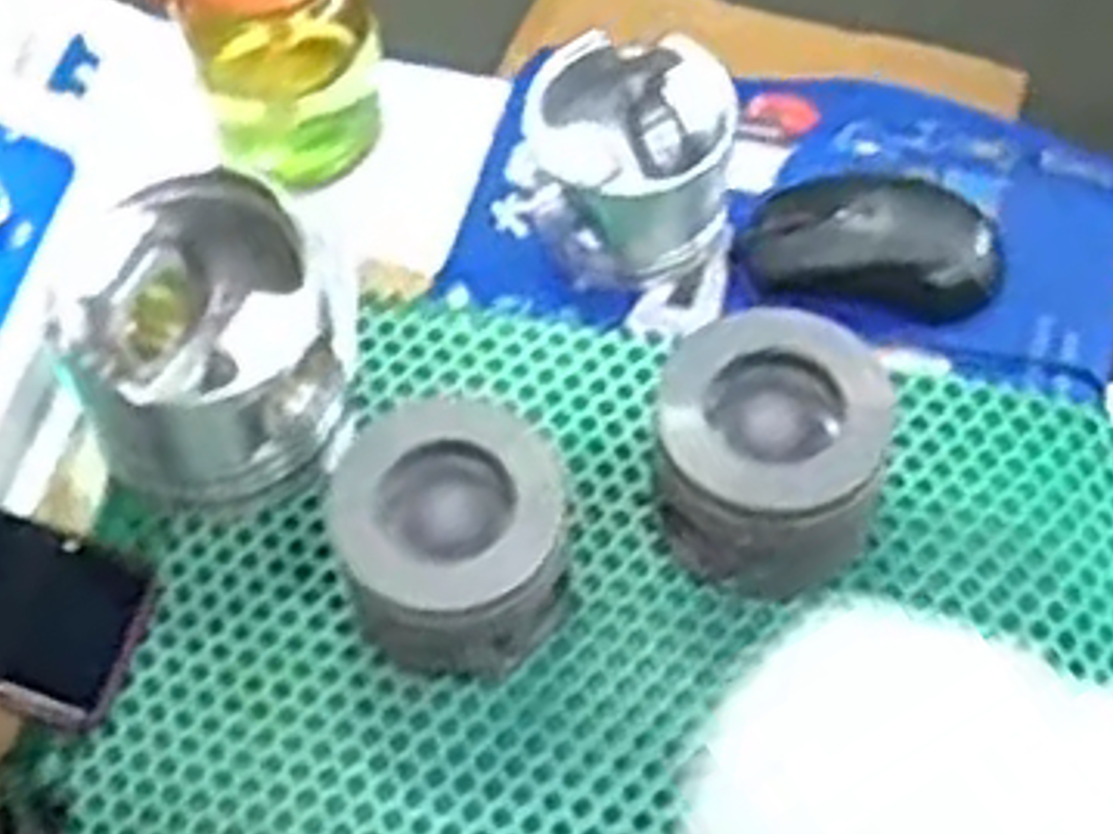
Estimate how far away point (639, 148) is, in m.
0.754
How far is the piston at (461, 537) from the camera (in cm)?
69.3
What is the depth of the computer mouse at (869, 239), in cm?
79.2
